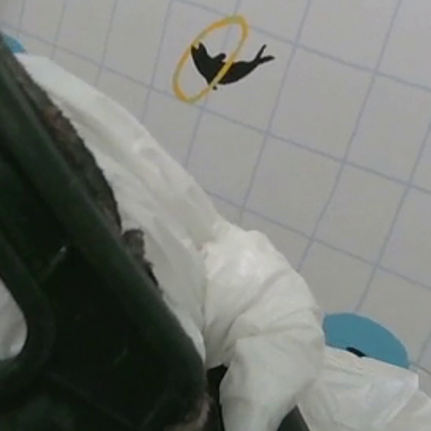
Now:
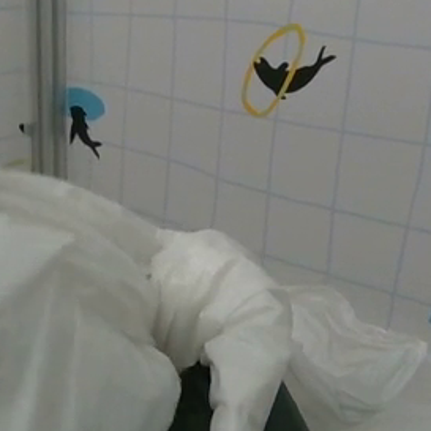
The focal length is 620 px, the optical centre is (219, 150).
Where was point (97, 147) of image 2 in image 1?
hidden
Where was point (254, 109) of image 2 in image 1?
[183, 94]
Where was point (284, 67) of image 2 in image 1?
[222, 57]
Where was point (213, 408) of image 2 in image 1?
on the gripper
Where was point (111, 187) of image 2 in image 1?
hidden
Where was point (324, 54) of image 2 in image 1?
[263, 53]
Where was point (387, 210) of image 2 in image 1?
[295, 219]
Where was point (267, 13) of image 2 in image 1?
[215, 0]
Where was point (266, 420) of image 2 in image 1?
on the gripper
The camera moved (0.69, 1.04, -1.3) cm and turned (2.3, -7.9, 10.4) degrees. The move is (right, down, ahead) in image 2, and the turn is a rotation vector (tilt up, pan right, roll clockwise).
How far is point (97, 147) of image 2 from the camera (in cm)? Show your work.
In image 1: hidden, so can't triangulate
Estimated depth ≈ 81.9 cm
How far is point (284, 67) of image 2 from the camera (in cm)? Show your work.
In image 1: (222, 57)
Lens distortion: small
With the camera's turn undone = (222, 57) rotated by (-2.3, 7.9, -10.4) degrees = (293, 75)
Disparity in x = 293 - 284 = 9 px, too small to triangulate
Estimated depth ≈ 63.5 cm
